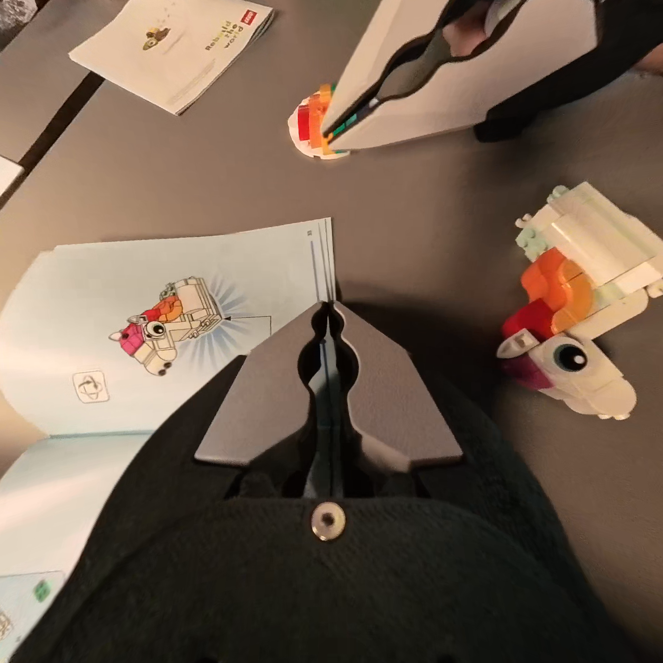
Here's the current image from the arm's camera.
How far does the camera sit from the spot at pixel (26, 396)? 14.8 centimeters.
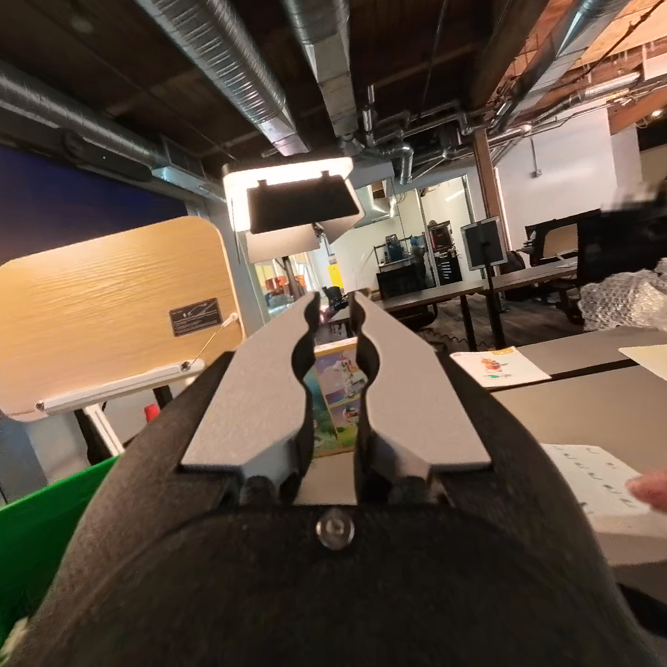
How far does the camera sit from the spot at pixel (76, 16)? 209.7 centimeters.
